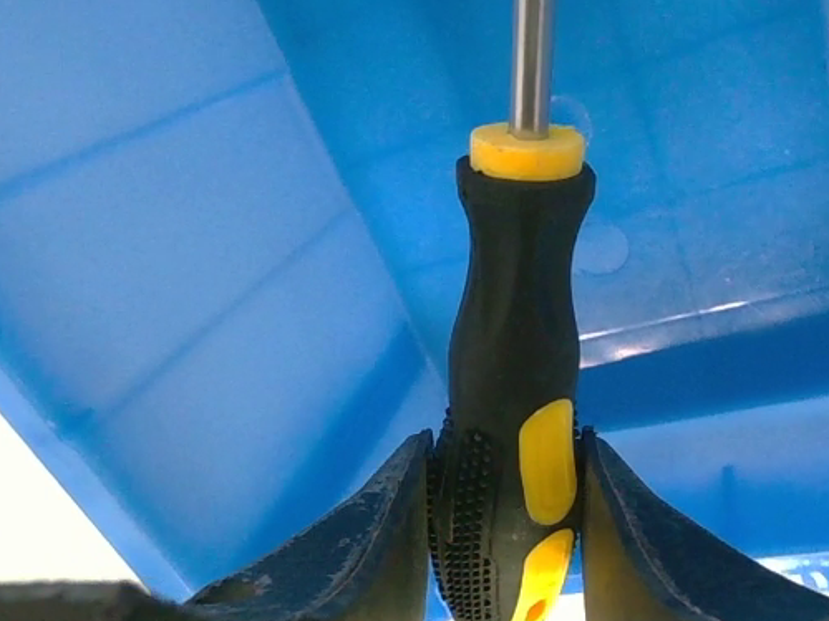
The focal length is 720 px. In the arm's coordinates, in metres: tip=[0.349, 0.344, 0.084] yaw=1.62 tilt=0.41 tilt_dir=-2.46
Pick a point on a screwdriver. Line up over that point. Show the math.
Screwdriver: at (526, 181)
Where the gripper would land: (507, 448)
Gap right in the image ≈ 0.007 m
Gap up in the image ≈ 0.063 m
Image right, in the arm's axes = (cos(yaw), sin(yaw)) = (cos(1.62), sin(1.62)) = (-0.049, 0.999)
Image up, in the arm's axes = (-sin(yaw), cos(yaw)) = (-0.999, -0.049)
Move = gap right · image right + gap up · image up = 0.007 · (-0.049, 0.999) + 0.063 · (-0.999, -0.049) = (-0.063, 0.004) m
New position = tip + move = (0.349, 0.344) + (-0.063, 0.004) = (0.286, 0.348) m
Distance to move = √((-0.063)² + 0.004²) = 0.063 m
Lined up already (within 0.02 m)? 0.063 ≥ 0.02, so no
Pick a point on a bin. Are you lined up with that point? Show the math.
Bin: at (130, 153)
Where the gripper would land: (507, 448)
Gap right in the image ≈ -0.075 m
Gap up in the image ≈ 0.057 m
Image right, in the arm's axes = (cos(yaw), sin(yaw)) = (cos(1.62), sin(1.62)) = (-0.049, 0.999)
Image up, in the arm's axes = (-sin(yaw), cos(yaw)) = (-0.999, -0.049)
Move = gap right · image right + gap up · image up = -0.075 · (-0.049, 0.999) + 0.057 · (-0.999, -0.049) = (-0.053, -0.078) m
New position = tip + move = (0.349, 0.344) + (-0.053, -0.078) = (0.296, 0.266) m
Distance to move = √((-0.053)² + (-0.078)²) = 0.094 m
Lined up (within 0.02 m)? 0.094 ≥ 0.02, so no
